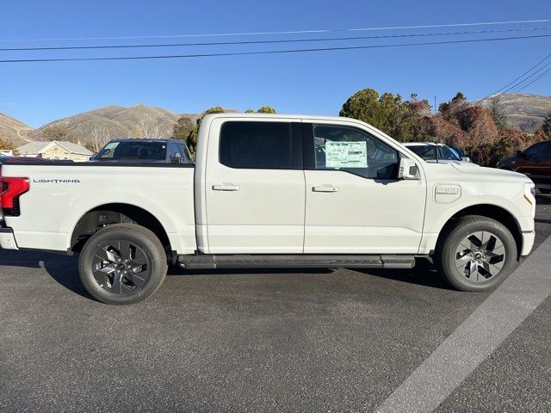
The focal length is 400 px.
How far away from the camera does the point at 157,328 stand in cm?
375

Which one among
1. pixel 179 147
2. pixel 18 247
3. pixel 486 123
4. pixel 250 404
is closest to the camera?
pixel 250 404

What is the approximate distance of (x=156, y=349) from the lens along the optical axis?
335cm

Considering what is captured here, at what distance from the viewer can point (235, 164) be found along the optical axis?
4.22 meters

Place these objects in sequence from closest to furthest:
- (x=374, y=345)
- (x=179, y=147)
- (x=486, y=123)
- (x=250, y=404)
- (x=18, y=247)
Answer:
(x=250, y=404) → (x=374, y=345) → (x=18, y=247) → (x=179, y=147) → (x=486, y=123)

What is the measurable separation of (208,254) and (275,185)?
3.36 feet

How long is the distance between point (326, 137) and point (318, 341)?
6.99 feet

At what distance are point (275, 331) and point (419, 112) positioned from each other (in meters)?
31.5

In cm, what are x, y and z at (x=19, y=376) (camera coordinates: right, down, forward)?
(-188, 125, 295)

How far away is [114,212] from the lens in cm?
444

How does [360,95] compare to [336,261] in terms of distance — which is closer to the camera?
[336,261]

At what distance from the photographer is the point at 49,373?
2.99 m

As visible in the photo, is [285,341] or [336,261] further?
[336,261]

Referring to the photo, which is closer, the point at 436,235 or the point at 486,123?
the point at 436,235

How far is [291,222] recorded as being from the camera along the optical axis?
423cm

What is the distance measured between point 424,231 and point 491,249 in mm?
838

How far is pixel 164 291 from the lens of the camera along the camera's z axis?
15.4 feet

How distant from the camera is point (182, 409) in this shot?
258 centimetres

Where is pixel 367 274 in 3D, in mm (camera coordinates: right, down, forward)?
(1212, 905, 5316)

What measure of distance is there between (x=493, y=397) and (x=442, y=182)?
2.24 meters

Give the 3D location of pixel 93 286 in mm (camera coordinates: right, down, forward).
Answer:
(-1913, 837, 4227)

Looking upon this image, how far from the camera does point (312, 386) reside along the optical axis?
9.25ft

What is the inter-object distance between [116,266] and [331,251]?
2.29 meters
